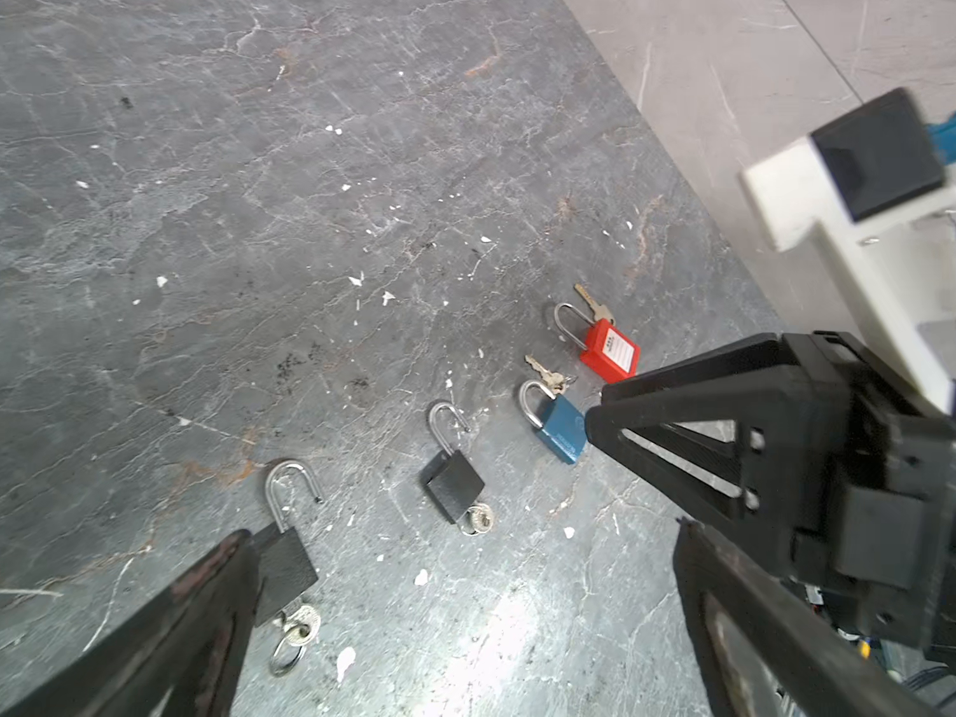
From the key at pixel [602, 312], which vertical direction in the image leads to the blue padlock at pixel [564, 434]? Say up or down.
Down.
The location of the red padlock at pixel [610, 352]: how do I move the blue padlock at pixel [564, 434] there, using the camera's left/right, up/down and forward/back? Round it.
Right 5 centimetres, up 5 centimetres and forward 5 centimetres.
